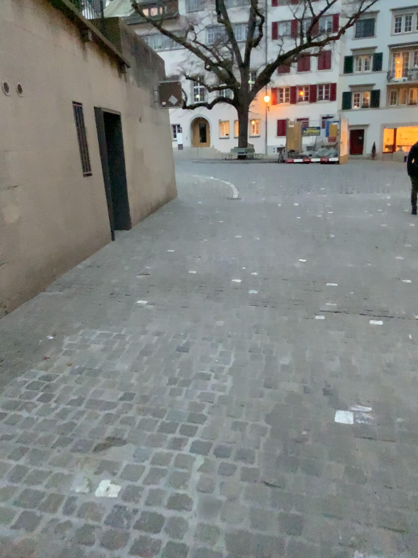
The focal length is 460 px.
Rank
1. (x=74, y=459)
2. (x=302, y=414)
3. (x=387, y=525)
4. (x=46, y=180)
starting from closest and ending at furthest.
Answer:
(x=387, y=525), (x=74, y=459), (x=302, y=414), (x=46, y=180)

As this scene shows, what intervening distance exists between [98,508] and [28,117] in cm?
378

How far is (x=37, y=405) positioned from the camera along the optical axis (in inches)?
96.6

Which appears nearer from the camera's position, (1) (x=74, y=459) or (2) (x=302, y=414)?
(1) (x=74, y=459)

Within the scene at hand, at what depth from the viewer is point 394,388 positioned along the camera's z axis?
2641mm

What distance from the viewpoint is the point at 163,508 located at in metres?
1.75

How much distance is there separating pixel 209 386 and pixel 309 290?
207 cm

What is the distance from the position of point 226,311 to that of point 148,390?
1385 millimetres

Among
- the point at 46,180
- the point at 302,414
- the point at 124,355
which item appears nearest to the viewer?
the point at 302,414

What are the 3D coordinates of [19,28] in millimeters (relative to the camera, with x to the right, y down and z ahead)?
(-1788, -2317, 4359)

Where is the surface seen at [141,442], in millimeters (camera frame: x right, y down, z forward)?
(-310, 788, 2137)

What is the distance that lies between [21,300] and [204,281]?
5.71 ft

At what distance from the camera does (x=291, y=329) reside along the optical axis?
3479 mm

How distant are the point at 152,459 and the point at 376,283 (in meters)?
3.32

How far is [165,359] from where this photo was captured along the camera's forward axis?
2.99 meters

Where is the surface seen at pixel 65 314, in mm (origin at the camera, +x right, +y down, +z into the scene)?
(-1190, 341, 3830)

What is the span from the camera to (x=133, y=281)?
186 inches

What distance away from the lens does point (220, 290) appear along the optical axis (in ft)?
14.5

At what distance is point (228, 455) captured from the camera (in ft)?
6.75

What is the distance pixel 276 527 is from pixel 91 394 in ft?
4.23

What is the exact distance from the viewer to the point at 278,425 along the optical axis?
2.29 metres

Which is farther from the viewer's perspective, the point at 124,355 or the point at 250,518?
the point at 124,355
